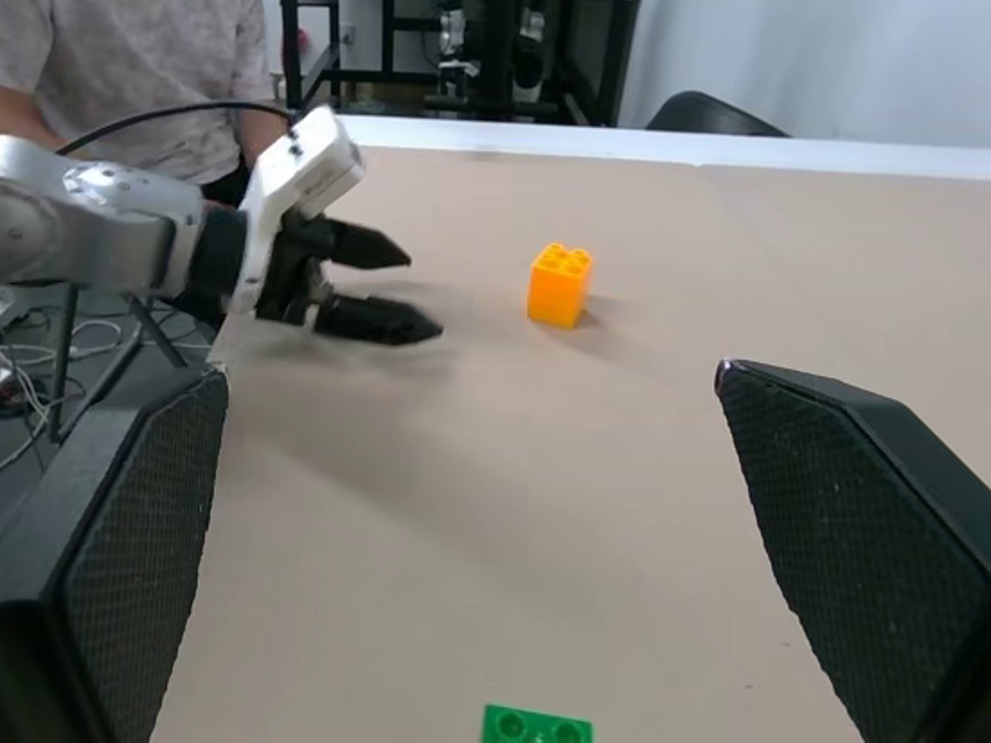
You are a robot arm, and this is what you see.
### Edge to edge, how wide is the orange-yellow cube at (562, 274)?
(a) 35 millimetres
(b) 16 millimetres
(a)

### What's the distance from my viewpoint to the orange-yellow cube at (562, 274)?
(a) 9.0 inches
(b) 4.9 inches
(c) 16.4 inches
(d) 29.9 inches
(c)

